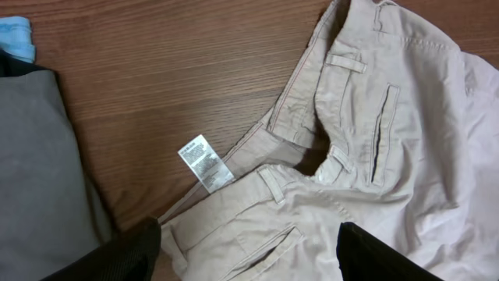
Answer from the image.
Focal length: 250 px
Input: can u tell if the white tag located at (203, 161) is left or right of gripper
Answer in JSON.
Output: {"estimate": "left"}
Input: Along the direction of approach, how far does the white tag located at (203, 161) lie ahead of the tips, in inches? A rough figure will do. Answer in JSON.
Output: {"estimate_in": 8}
